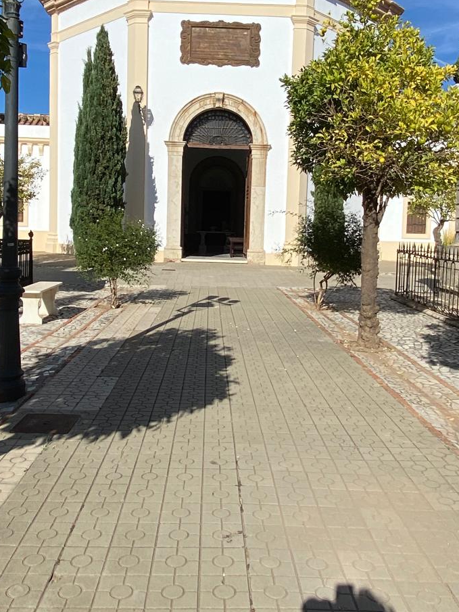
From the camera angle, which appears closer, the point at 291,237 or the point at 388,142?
the point at 388,142

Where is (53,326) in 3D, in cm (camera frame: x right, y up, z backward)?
(-291, -33, -1019)

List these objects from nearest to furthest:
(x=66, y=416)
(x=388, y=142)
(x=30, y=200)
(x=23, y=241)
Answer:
1. (x=66, y=416)
2. (x=388, y=142)
3. (x=23, y=241)
4. (x=30, y=200)

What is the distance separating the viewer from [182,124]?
21984mm

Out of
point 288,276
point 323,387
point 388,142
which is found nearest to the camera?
point 323,387

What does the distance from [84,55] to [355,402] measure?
2191cm

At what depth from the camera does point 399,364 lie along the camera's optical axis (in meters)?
8.26

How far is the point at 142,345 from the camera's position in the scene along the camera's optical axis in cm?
889

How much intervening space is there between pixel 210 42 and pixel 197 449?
19.9 metres

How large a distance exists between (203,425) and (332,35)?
20756 millimetres

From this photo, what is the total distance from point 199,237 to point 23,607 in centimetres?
2905

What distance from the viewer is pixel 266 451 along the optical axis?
5.05 metres

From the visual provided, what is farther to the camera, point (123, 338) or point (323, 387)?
point (123, 338)

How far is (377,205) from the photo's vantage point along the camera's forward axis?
922 cm

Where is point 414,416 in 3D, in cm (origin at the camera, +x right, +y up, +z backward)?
(180, -106, -607)

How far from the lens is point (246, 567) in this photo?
3400mm

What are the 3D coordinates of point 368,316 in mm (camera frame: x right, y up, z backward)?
(2054, -130, -9117)

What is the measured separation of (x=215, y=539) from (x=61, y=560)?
86 centimetres

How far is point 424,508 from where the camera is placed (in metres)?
4.14

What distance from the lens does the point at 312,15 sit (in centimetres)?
2144

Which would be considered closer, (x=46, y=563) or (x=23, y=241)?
(x=46, y=563)

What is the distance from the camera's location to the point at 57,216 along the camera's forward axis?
24.9 metres

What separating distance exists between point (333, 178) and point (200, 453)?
20.5 ft
